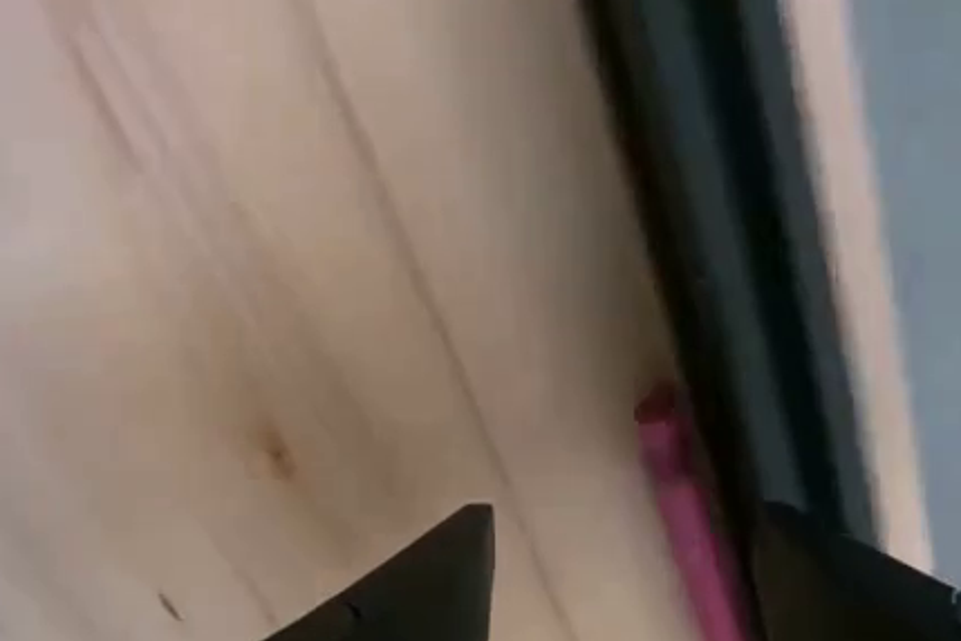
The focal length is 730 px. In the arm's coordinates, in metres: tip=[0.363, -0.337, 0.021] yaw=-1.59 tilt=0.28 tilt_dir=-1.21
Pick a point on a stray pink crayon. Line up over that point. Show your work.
Stray pink crayon: at (704, 556)
Spot straight below the gripper: (597, 488)
Error right in the picture ≈ 0.015 m
Error up in the picture ≈ -0.009 m
Picture right, in the arm's axes = (cos(yaw), sin(yaw)) = (cos(-1.59), sin(-1.59)) = (-0.019, -1.000)
Picture up, in the arm's axes = (-sin(yaw), cos(yaw)) = (1.000, -0.019)
Move = error right × picture right + error up × picture up = 0.015 × (-0.019, -1.000) + (-0.009) × (1.000, -0.019) = (-0.009, -0.015) m
New position = tip + move = (0.363, -0.337) + (-0.009, -0.015) = (0.354, -0.352) m
Length of the move = √((-0.009)² + (-0.015)²) = 0.017 m
Lined up to begin with (within 0.02 m)? 0.017 < 0.02, so yes
